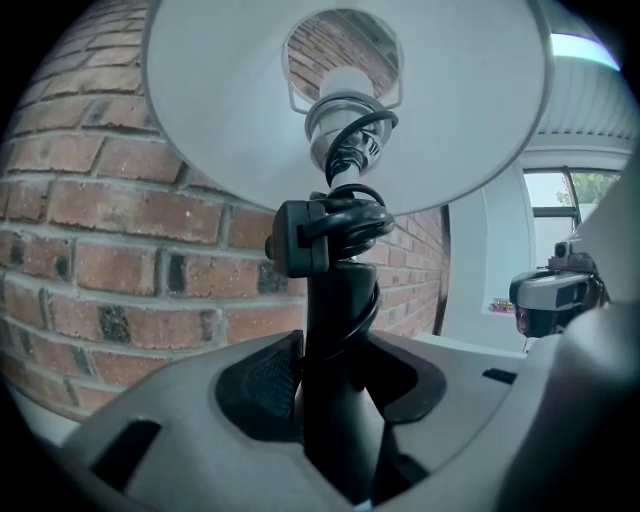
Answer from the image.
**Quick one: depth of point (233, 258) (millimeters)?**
160 millimeters

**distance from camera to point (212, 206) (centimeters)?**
14.2 centimeters

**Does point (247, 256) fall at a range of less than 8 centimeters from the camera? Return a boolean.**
false

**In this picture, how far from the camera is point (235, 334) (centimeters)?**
16.0 centimeters

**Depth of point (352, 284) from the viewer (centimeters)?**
7.5 centimeters

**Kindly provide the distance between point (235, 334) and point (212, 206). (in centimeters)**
15.5 centimeters

